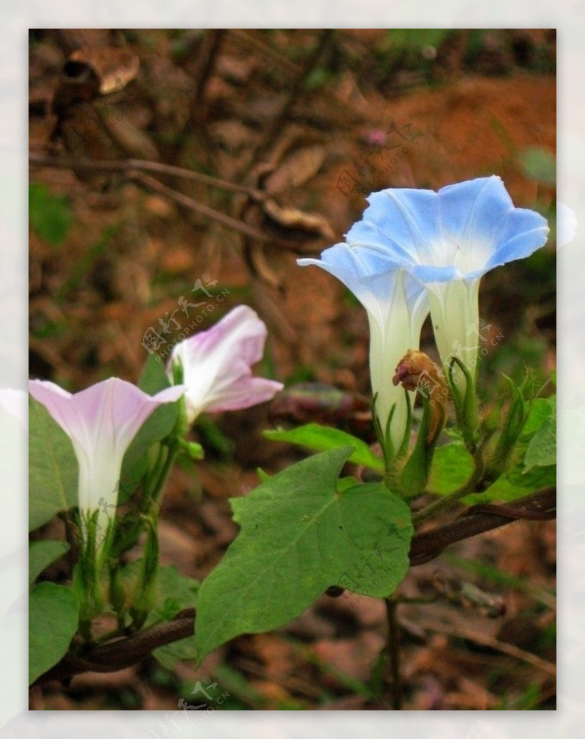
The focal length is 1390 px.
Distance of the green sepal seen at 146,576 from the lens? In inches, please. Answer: 14.4 inches
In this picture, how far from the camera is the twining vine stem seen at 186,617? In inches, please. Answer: 14.5 inches
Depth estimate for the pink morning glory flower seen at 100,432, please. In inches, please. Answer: 14.5 inches
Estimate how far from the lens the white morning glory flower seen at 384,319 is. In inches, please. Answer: 14.1 inches
